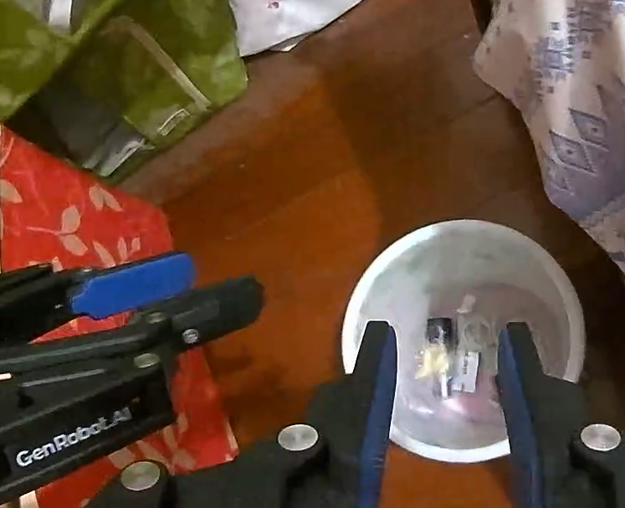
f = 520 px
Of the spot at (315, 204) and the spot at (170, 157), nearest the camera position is the spot at (315, 204).
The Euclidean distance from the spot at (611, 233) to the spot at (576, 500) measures 19.2 cm.
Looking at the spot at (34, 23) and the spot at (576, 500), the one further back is the spot at (34, 23).
